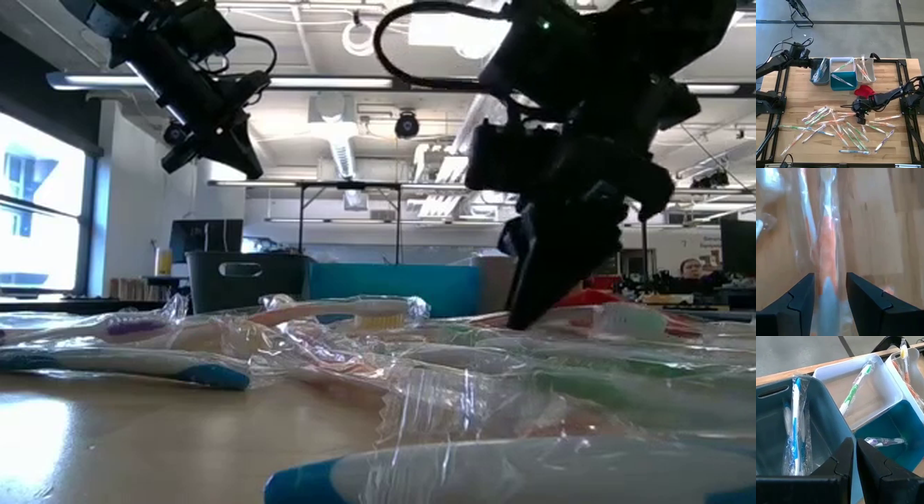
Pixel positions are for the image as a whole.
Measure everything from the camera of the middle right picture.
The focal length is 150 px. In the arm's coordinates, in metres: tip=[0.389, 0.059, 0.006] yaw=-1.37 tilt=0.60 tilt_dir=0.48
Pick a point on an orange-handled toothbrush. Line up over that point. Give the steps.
Orange-handled toothbrush: at (826, 238)
Spot straight below the gripper: (833, 277)
Gap right in the picture ≈ -0.005 m
Gap up in the picture ≈ 0.032 m
Picture right, in the arm's axes = (cos(yaw), sin(yaw)) = (cos(-1.37), sin(-1.37)) = (0.199, -0.980)
Picture up, in the arm's axes = (-sin(yaw), cos(yaw)) = (0.980, 0.199)
Move = gap right × picture right + gap up × picture up = -0.005 × (0.199, -0.980) + 0.032 × (0.980, 0.199) = (0.030, 0.011) m
Target = tip + move = (0.389, 0.059) + (0.030, 0.011) = (0.419, 0.070) m
Length of the move = √(0.030² + 0.011²) = 0.032 m
Lined up already (within 0.02 m)? 0.032 ≥ 0.02, so no
